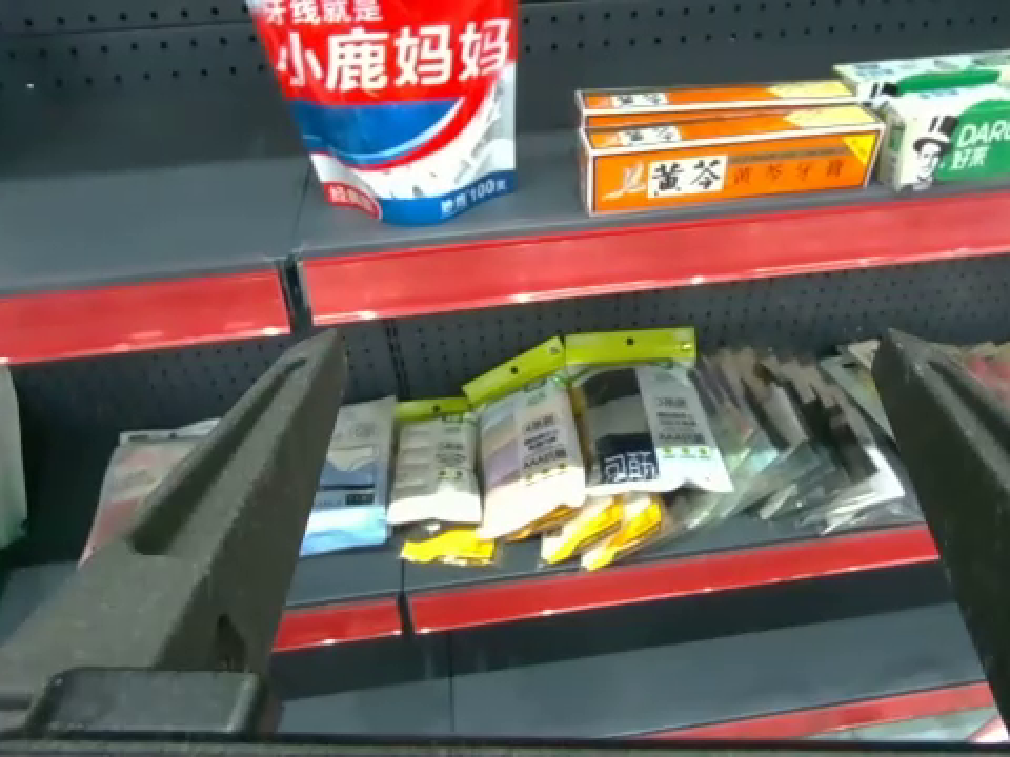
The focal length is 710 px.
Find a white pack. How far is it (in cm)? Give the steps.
Location: (436, 493)
Endpoints: (397, 462), (474, 460)
Size in pixels = sqrt((474 - 397)^2 + (462 - 460)^2) = 77 px
True size ≈ 8.5 cm
Depth = focal length * true size / size in pixels = 710 * 8.5 / 77 = 78.4 cm
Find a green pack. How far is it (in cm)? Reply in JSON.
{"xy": [1006, 127], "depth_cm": 44.6}
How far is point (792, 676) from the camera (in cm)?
102.9
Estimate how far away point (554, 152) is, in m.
0.51
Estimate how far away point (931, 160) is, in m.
0.44
